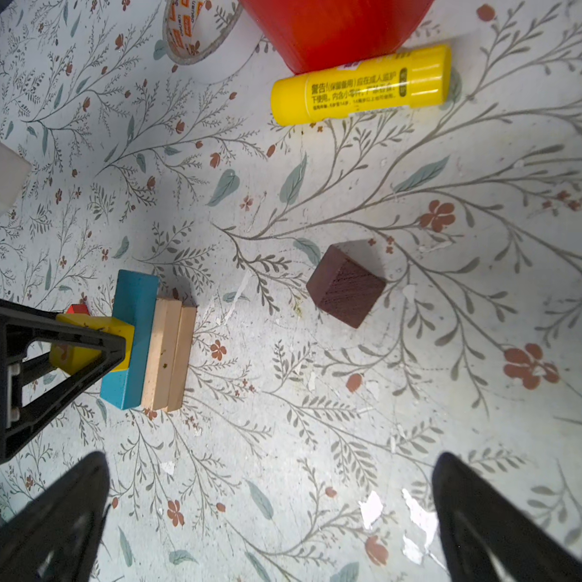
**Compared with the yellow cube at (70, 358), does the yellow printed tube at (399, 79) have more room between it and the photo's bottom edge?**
yes

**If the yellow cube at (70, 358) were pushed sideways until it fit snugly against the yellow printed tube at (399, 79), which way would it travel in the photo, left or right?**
right

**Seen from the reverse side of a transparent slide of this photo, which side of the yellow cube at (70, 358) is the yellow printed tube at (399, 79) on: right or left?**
left

